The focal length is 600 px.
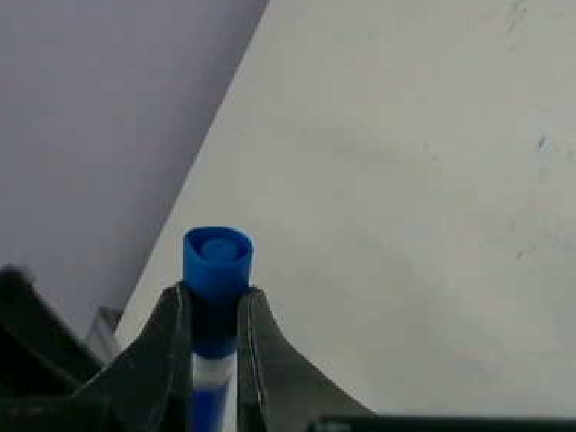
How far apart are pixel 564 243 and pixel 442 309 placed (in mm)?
76

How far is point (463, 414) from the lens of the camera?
1.076 feet

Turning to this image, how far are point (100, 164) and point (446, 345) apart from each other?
0.418 metres

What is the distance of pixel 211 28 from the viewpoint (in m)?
0.628

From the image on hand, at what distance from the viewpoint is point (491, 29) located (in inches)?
15.38

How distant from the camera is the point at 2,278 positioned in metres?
0.213

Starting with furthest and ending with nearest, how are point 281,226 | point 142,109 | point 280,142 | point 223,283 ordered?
point 142,109 > point 280,142 > point 281,226 > point 223,283

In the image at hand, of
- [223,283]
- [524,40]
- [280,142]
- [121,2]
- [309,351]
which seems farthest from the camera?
[121,2]

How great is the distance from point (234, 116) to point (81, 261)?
240mm

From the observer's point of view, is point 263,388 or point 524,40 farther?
point 524,40

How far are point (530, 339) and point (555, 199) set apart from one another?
0.074 meters

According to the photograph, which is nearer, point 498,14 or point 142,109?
point 498,14

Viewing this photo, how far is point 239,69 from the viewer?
2.035ft

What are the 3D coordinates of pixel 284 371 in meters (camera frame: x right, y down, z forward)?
(-0.001, 0.025, 0.096)

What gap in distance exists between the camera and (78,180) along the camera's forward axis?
0.618 m

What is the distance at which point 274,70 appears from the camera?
0.569 metres

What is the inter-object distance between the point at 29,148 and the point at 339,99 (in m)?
0.315

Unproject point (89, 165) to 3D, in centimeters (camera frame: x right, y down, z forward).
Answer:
(-21.0, -5.3, 61.8)

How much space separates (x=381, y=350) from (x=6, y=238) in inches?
16.51

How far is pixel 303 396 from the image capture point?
8.6cm

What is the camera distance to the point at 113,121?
0.613m

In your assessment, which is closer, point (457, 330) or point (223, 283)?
point (223, 283)

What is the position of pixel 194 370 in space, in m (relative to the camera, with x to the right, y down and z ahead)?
(-0.023, 0.038, 0.145)
